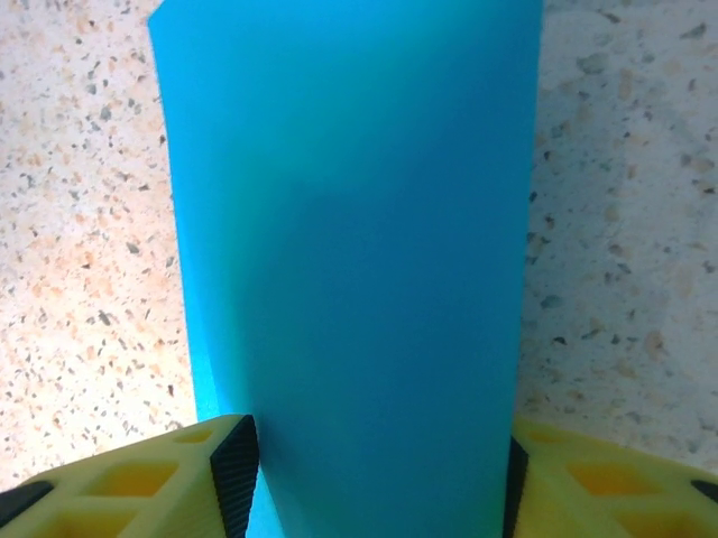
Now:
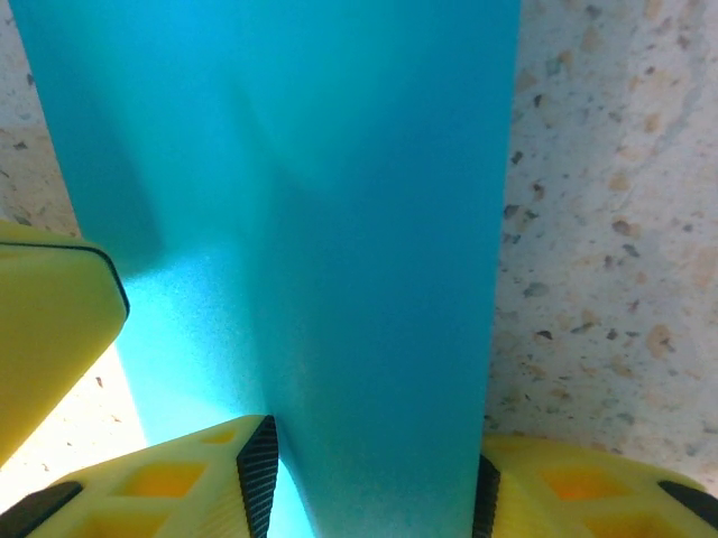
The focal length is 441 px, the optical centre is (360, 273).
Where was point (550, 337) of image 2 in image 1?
[564, 343]
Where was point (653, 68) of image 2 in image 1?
[629, 133]
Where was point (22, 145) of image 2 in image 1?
[146, 187]
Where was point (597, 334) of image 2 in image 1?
[603, 339]
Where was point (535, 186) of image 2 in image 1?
[547, 218]
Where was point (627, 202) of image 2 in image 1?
[619, 230]
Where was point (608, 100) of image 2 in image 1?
[599, 155]
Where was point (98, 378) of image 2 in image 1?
[170, 386]
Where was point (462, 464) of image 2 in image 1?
[492, 458]
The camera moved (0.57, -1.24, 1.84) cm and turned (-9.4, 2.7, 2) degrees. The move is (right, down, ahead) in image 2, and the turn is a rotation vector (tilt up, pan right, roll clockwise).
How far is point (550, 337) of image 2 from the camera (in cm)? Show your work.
Same point in image 1: (564, 343)
Lens distortion: small
Without the rotation = (564, 343) rotated by (9.4, -2.7, -2) degrees = (538, 263)
Shift in y = 263 - 337 = -74 px
Pixels from centre = 263 - 273 = -10 px
Depth = (focal length * move down - pixels from centre * move ahead) / shift = (441 * (-1.24) - (-10) * 1.84) / (-74) = (-546.84 - (-18.4)) / (-74) = -528.44 / (-74) = 7.1 cm
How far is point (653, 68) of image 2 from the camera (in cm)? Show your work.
Same point in image 1: (629, 133)
Lens distortion: small
Without the rotation = (629, 133) rotated by (9.4, -2.7, -2) degrees = (612, 44)
Shift in x = 612 - 653 = -41 px
Pixels from centre = 612 - 360 = 252 px
Depth = (focal length * move right - pixels from centre * move ahead) / shift = (441 * 0.57 - 252 * 1.84) / (-41) = (251.37 - 463.68) / (-41) = -212.31 / (-41) = 5.2 cm
